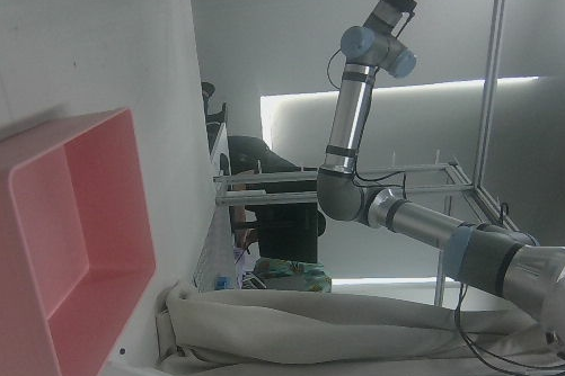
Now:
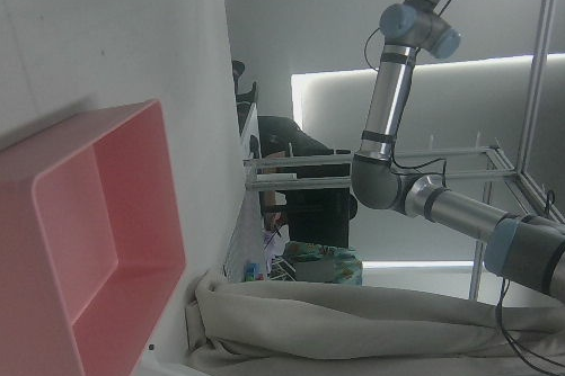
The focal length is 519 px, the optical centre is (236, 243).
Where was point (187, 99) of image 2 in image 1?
[157, 114]
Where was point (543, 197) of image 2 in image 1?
[497, 209]
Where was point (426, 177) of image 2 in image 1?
[388, 189]
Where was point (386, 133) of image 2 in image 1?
[348, 147]
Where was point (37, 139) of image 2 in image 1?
[12, 140]
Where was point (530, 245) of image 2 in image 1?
[483, 250]
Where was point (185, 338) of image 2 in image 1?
[156, 346]
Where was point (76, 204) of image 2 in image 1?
[48, 207]
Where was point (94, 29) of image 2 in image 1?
[66, 42]
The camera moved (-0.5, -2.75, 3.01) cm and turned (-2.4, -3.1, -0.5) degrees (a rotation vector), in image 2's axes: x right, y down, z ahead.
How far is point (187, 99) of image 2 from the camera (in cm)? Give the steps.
In image 1: (157, 114)
Lens distortion: small
Corrected for the turn = (157, 114) rotated by (2.4, 3.1, 0.5) degrees = (186, 91)
Shift in y = 91 - 99 = -8 px, too small to triangulate
Depth by eye ≈ 114.3 cm
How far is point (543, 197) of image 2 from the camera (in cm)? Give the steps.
In image 1: (497, 209)
Lens distortion: small
Corrected for the turn = (497, 209) rotated by (2.4, 3.1, 0.5) degrees = (535, 188)
Shift in y = 188 - 197 = -9 px, too small to triangulate
Depth by eye ≈ 149.3 cm
